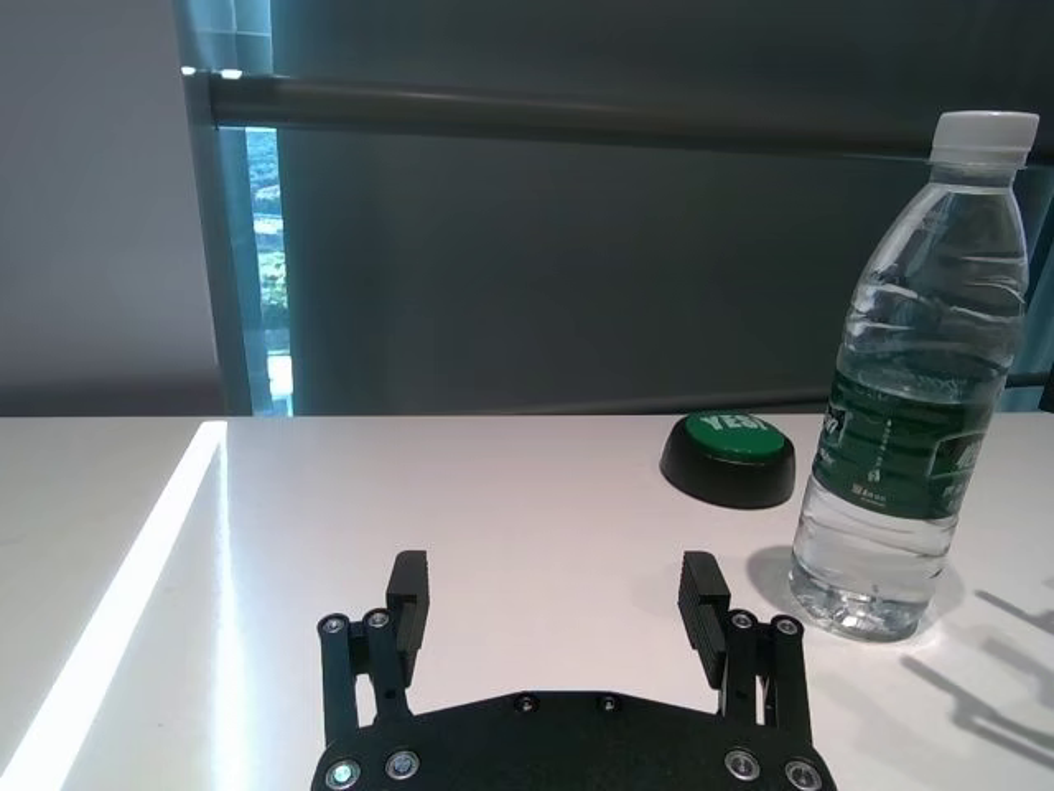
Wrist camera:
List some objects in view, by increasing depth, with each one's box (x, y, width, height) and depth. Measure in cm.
- clear plastic water bottle: [790, 112, 249, 529]; 24.7 cm
- green and black button: [660, 412, 135, 97]; 39.6 cm
- dark gray window blind: [211, 0, 843, 414]; 93.0 cm

